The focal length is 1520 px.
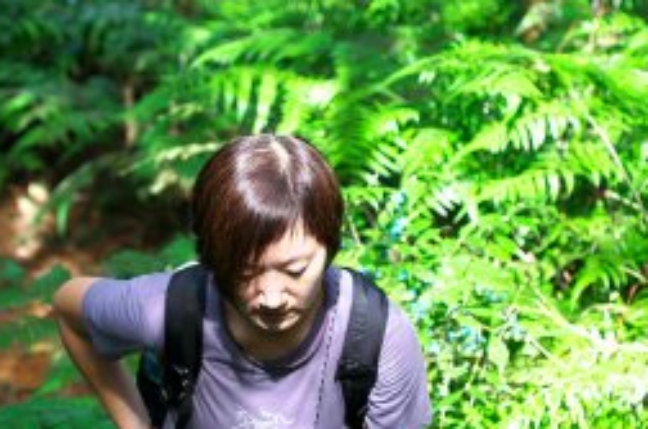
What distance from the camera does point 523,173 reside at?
5393 millimetres

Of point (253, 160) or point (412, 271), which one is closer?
point (253, 160)

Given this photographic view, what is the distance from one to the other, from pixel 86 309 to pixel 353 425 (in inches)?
25.9

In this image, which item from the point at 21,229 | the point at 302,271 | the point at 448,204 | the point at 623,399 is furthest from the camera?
the point at 21,229

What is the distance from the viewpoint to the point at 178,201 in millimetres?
8839

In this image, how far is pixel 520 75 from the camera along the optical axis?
551 centimetres

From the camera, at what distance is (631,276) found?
212 inches

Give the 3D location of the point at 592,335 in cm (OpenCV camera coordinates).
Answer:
(85, 38, 486)

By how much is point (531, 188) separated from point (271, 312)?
2418 mm

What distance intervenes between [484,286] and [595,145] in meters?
0.80

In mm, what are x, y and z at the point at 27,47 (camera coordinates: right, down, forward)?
(-2014, -1134, 10296)

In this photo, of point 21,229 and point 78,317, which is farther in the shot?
point 21,229

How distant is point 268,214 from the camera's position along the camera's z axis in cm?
291

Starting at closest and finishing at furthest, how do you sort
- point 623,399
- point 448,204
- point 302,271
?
point 302,271
point 623,399
point 448,204

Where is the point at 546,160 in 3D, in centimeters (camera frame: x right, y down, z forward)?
(78, -19, 539)

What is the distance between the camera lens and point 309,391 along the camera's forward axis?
10.4ft

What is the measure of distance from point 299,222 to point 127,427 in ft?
3.00

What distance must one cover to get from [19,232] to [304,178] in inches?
262

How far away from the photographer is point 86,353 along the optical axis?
11.6ft

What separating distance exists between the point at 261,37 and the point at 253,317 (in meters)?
4.00

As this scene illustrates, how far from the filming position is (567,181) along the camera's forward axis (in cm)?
534

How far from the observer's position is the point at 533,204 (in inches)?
211

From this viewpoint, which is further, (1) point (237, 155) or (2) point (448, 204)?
(2) point (448, 204)
